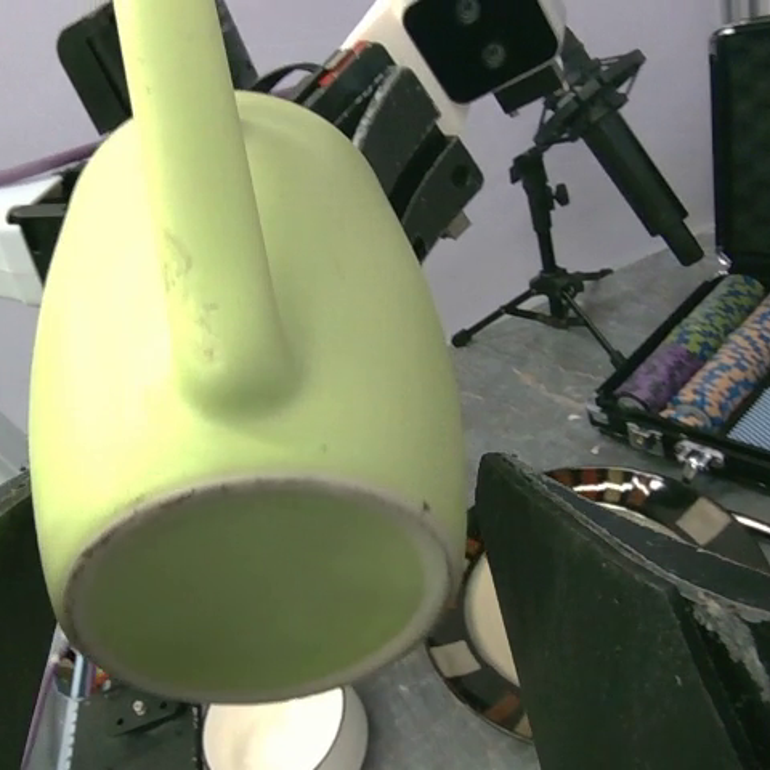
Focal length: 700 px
Looking at the image, how far left or right of the fingertips is the green mug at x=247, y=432? Roughly 0.3 cm left for the green mug.
